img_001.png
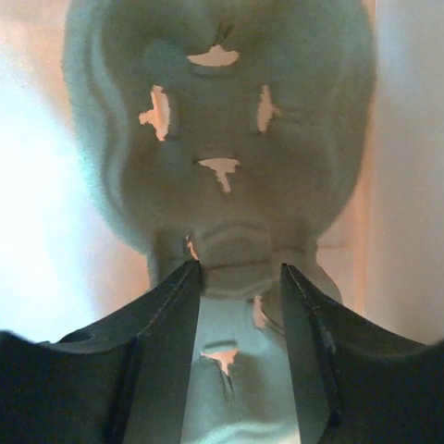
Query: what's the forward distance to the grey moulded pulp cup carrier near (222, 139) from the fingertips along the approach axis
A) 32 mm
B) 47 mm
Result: B
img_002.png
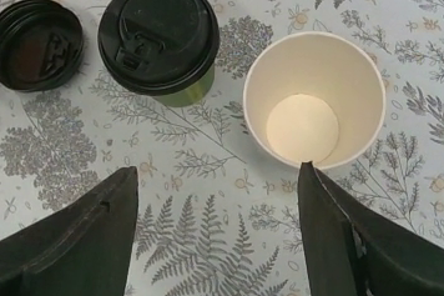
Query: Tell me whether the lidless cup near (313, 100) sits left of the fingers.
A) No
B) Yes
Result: A
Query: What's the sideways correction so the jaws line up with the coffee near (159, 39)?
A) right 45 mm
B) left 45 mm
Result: B
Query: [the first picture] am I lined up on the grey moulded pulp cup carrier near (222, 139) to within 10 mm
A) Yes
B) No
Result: B
